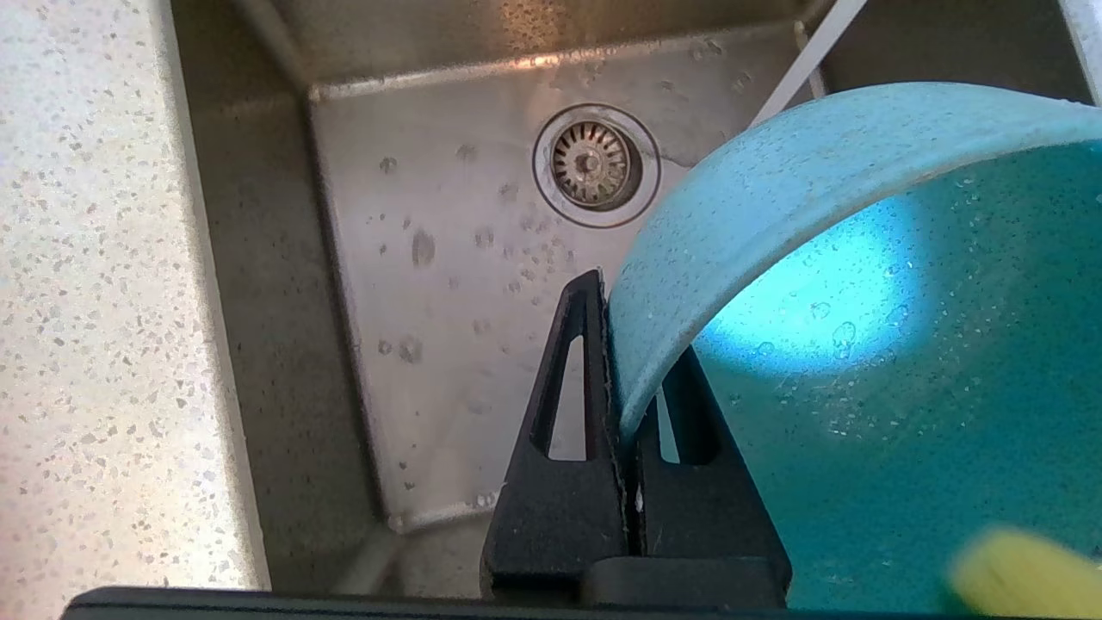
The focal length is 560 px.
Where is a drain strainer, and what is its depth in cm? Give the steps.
Position in the image: (595, 160)
Edges: (534, 165), (658, 165)
Span in pixels = 658 − 534 = 124 px
True span ≈ 11.5 cm
Distance = focal length × true span ÷ span in pixels = 560 × 11.5 ÷ 124 = 51.9 cm
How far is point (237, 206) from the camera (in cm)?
30.1
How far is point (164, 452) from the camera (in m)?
0.242
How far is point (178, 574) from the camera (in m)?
0.235
